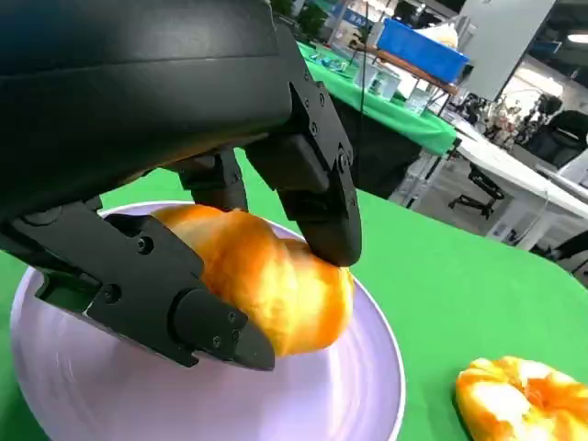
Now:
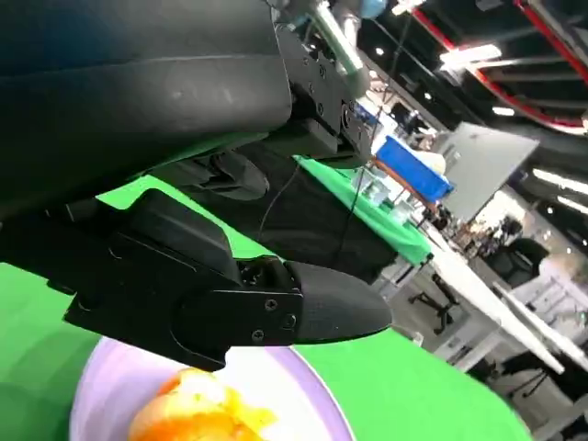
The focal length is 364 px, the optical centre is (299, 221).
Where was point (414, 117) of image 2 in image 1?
[422, 11]
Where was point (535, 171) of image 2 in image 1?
[570, 37]
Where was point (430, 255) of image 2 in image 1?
[457, 141]
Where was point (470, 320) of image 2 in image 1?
[514, 200]
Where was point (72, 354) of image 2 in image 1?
hidden
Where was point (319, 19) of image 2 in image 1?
out of view
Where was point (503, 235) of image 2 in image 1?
[542, 116]
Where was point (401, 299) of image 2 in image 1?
[441, 207]
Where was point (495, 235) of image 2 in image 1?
[532, 119]
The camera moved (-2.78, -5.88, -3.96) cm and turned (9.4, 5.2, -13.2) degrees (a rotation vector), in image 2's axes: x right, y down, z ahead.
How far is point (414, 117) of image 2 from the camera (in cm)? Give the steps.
In image 1: (422, 11)
Lens distortion: small
Without the rotation = (422, 11) rotated by (-9.4, -5.2, 13.2) degrees = (413, 114)
Parallax in y = 114 - 117 = -3 px, too small to triangulate
Depth ≈ 595.6 cm
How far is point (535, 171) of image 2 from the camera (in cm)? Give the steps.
In image 1: (570, 37)
Lens distortion: small
Without the rotation = (570, 37) rotated by (-9.4, -5.2, 13.2) degrees = (534, 169)
Parallax in y = 169 - 171 = -2 px, too small to triangulate
Depth ≈ 561.7 cm
